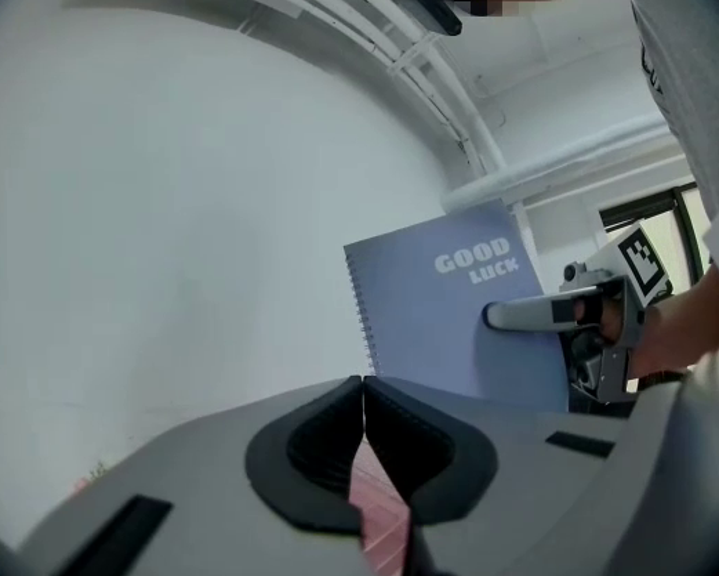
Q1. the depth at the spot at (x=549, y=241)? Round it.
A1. Roughly 1.30 meters.

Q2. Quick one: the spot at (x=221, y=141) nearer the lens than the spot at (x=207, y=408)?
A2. Nope.

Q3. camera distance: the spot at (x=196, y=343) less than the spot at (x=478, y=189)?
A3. Yep.

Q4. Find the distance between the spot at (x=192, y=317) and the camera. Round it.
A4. Roughly 0.39 meters.

